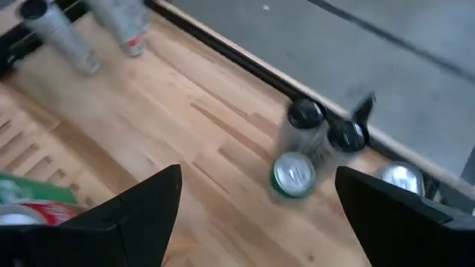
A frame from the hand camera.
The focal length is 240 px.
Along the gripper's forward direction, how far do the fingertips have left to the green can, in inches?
6.9 inches.

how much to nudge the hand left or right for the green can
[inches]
2.3 inches to the right.

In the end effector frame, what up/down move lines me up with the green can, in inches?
4.1 inches down.

